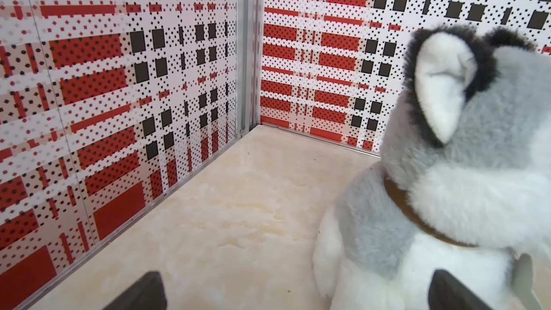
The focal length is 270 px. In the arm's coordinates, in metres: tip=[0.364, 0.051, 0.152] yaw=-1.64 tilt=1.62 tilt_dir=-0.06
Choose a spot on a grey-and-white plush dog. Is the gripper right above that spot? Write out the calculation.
Grey-and-white plush dog: at (486, 180)
Going straight down, the gripper lands: below the image
Gap right in the image ≈ 0.091 m
Gap up in the image ≈ 0.044 m
Image right, in the arm's axes = (cos(yaw), sin(yaw)) = (cos(-1.64), sin(-1.64)) = (-0.069, -0.998)
Image up, in the arm's axes = (-sin(yaw), cos(yaw)) = (0.998, -0.069)
Move = gap right * image right + gap up * image up = 0.091 * (-0.069, -0.998) + 0.044 * (0.998, -0.069) = (0.038, -0.094) m
Goal = tip + move = (0.364, 0.051) + (0.038, -0.094) = (0.402, -0.043) m
Length of the move = sqrt(0.038^2 + (-0.094)^2) = 0.101 m
Lined up (within 0.02 m)? 0.101 >= 0.02, so no
